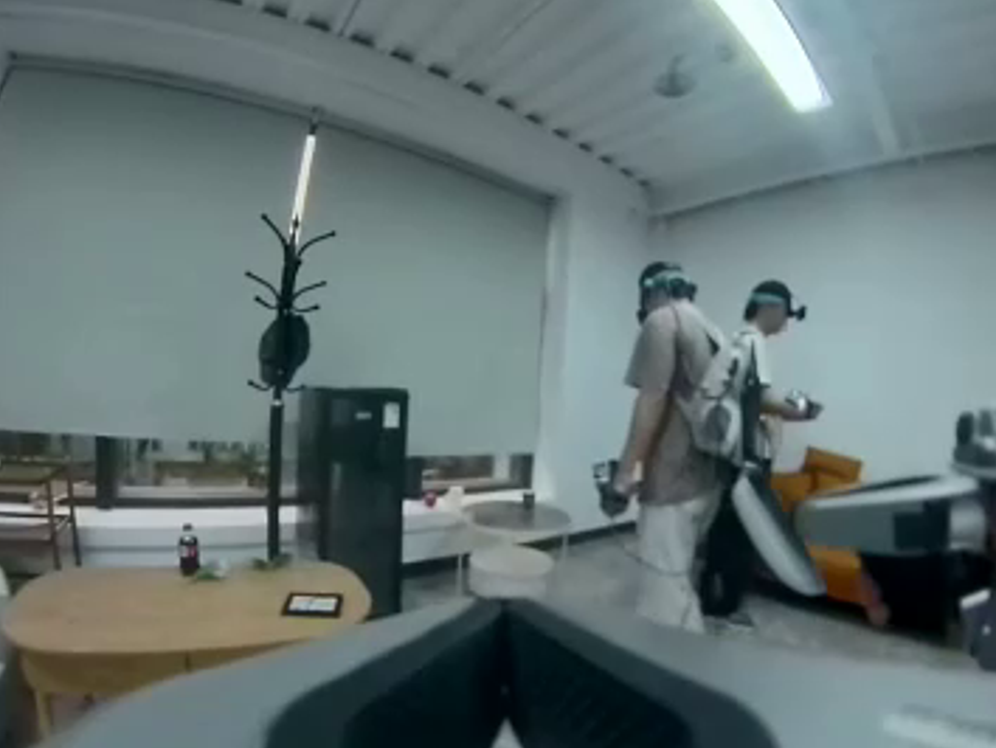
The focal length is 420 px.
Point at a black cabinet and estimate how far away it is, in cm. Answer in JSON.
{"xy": [355, 499], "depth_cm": 161.2}
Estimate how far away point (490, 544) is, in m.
2.454
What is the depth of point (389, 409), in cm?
169.6
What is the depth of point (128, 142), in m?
1.453
